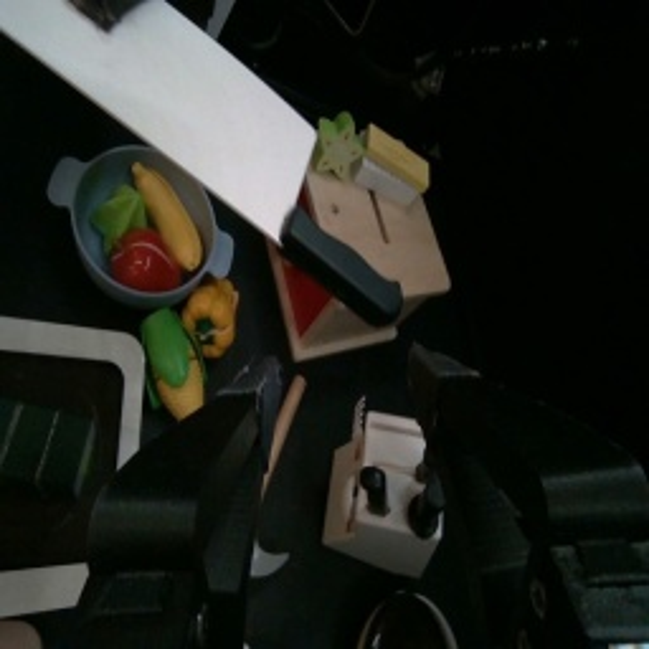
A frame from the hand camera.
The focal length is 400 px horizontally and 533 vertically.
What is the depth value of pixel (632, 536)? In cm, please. 7.1
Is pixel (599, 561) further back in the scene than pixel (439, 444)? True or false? false
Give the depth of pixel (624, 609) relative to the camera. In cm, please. 6.4
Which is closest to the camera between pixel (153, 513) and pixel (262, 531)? pixel (153, 513)
